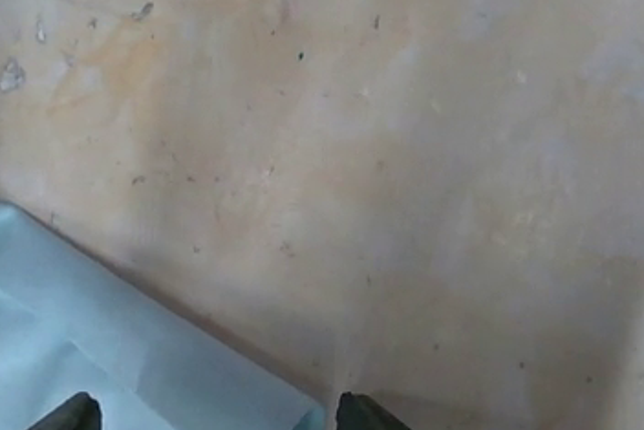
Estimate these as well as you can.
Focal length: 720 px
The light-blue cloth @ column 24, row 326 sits 191 mm from the camera.
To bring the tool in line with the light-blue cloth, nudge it left.
